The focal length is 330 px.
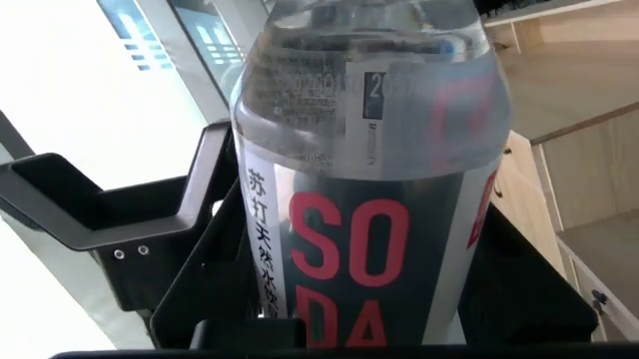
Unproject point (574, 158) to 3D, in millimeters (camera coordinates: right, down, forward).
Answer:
(596, -43, 744)

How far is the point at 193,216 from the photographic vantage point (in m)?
0.240

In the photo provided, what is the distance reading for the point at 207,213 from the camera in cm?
24.0

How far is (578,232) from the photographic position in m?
0.806

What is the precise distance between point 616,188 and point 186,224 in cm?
94.8

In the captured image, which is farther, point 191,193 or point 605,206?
point 605,206

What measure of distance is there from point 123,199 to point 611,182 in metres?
0.975

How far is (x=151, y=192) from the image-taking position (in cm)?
25.6

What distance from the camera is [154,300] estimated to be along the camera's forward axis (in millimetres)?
270

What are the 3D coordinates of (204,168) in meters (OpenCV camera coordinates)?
(-0.080, -0.006, 0.230)

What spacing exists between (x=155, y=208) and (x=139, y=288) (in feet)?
0.233

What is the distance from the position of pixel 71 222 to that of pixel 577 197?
0.975 metres

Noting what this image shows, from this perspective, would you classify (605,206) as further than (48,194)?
Yes

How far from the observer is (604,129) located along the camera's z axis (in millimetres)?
712

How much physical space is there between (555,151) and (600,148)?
0.295ft

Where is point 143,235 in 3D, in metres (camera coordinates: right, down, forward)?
(-0.130, 0.044, 0.242)

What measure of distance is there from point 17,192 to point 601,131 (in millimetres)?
981

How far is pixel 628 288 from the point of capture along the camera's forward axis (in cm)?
64.2

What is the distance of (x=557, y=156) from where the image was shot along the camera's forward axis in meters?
0.750

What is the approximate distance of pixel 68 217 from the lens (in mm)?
240
